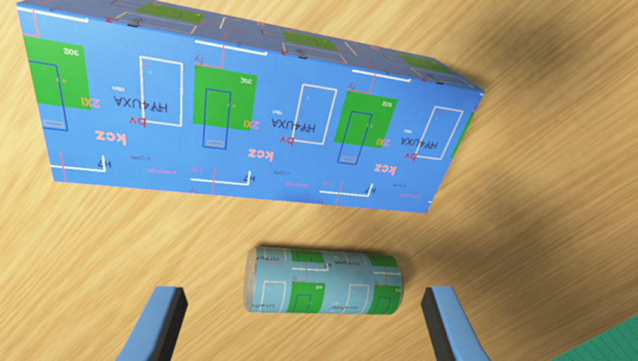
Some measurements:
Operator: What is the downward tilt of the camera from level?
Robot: 55°
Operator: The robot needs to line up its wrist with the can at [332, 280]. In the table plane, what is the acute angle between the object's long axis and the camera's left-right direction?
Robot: 14°
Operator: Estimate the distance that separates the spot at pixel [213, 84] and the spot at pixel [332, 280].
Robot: 186 millimetres
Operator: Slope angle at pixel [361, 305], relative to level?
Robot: 4°
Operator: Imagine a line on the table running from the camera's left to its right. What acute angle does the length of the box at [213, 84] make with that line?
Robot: 13°
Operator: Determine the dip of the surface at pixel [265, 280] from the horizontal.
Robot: 47°
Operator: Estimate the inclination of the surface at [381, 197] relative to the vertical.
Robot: 90°
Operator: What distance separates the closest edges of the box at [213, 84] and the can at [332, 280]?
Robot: 85 millimetres
